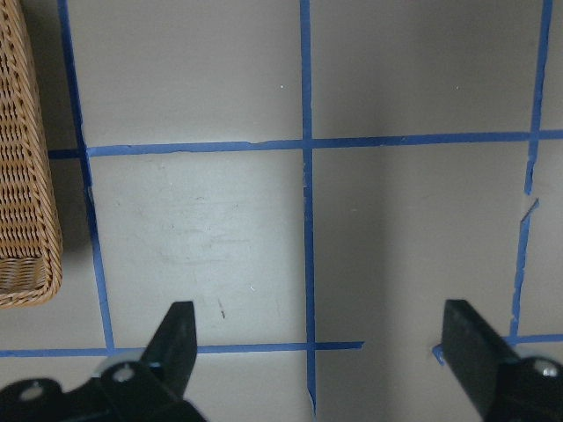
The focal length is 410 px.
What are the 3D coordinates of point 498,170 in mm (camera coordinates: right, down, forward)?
(221, -41, 434)

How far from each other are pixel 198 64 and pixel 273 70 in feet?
0.245

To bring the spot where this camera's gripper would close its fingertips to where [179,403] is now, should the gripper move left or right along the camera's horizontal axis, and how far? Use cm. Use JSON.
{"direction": "left", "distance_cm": 3.3}

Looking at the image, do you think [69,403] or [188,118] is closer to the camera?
[69,403]

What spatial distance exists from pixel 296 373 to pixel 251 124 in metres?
0.295

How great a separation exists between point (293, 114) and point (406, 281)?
22.4 centimetres

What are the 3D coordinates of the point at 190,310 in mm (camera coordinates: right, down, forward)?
(-33, 34, 138)

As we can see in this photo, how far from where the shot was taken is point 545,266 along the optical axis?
0.459 m

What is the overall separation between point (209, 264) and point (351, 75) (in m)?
0.251

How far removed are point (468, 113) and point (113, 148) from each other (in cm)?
36.9

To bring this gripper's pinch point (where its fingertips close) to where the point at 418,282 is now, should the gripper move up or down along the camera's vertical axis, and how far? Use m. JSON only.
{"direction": "down", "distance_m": 0.044}

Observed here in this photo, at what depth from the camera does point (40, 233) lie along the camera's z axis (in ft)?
1.260

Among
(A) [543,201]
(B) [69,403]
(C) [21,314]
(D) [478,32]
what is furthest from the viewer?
(C) [21,314]

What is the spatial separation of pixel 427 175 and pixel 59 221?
400 millimetres

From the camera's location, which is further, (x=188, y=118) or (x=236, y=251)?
(x=236, y=251)

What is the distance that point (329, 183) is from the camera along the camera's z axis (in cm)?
43.8

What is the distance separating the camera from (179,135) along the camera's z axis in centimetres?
42.7

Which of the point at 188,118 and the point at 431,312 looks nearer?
the point at 188,118

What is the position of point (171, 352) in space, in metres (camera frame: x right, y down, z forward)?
(-0.033, 0.041, 0.117)

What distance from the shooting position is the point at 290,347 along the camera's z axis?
0.483 metres

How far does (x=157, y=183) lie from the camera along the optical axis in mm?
438

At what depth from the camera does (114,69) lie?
0.412 metres

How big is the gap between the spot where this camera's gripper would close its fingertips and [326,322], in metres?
0.330

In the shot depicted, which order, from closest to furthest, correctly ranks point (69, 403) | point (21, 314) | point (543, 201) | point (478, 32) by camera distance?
point (69, 403) < point (478, 32) < point (543, 201) < point (21, 314)

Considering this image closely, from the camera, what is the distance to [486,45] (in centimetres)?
40.5

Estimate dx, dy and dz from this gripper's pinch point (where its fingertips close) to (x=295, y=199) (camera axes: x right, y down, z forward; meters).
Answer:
(-0.004, -0.050, 0.283)

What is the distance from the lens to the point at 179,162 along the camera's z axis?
1.421 feet
